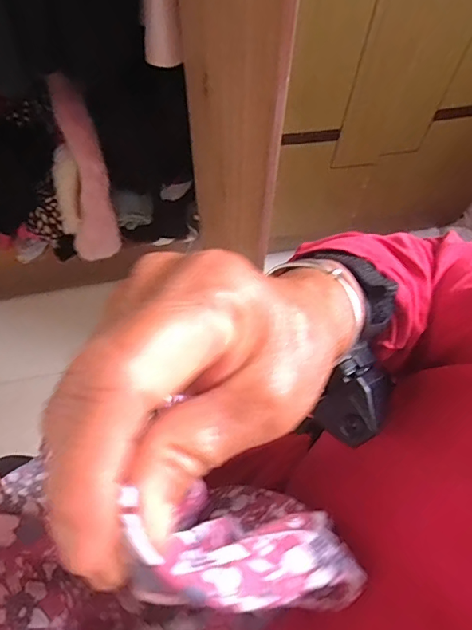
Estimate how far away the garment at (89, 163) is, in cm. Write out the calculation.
Opposite edges: (60, 73), (93, 261)
Physical size ≈ 40.8 cm
Size in pixels = √((93 - 60)² + (261 - 73)²) = 191 px
Focal length ≈ 460 px
Depth = focal length · physical size / size in pixels = 460 · 40.8 / 191 = 98.3 cm
